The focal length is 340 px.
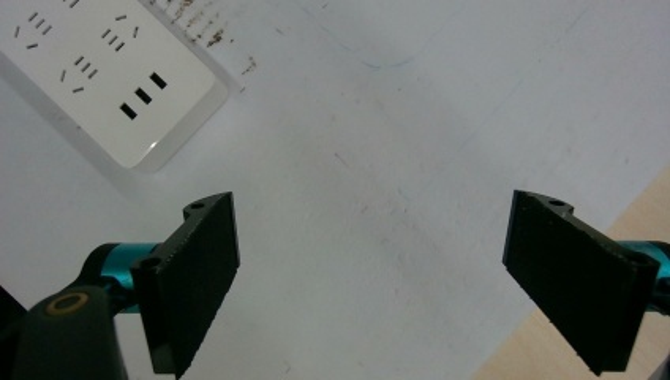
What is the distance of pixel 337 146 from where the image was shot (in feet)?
0.83

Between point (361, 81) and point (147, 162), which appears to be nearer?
point (147, 162)

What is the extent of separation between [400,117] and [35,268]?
0.29m

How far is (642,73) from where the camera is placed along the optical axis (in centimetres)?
25.6

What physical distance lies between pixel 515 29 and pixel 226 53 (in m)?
0.22

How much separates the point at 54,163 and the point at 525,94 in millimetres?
353

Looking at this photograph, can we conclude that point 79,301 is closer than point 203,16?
Yes

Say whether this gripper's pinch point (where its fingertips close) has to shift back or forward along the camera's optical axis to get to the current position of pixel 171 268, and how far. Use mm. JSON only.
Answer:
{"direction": "back", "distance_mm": 44}

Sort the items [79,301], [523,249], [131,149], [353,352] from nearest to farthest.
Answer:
[79,301] < [523,249] < [131,149] < [353,352]

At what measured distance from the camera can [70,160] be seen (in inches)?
9.89

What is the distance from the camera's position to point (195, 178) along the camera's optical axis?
25.2 cm

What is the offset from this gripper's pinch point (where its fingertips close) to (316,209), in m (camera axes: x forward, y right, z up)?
(0.139, -0.022, -0.008)

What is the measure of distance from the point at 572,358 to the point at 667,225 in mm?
121

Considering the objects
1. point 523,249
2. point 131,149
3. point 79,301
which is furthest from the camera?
point 131,149

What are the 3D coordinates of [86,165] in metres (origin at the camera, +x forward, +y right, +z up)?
(0.251, -0.183, 0.018)

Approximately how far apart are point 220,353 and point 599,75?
1.143 ft

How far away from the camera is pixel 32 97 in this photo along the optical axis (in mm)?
252

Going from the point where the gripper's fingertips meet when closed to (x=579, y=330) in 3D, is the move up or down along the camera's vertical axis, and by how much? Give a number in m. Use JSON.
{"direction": "down", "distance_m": 0.024}

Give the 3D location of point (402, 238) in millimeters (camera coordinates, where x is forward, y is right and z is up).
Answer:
(251, 49, -36)

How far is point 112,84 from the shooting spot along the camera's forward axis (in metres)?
0.22

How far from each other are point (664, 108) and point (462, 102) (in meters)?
0.15

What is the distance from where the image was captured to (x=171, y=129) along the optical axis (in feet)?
0.73

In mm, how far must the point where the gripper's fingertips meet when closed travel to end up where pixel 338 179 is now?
140

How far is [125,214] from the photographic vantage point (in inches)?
9.86

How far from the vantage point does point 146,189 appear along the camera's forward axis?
0.25 meters

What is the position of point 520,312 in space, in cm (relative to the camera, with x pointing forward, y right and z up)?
(24.9, 13.6, -9.0)
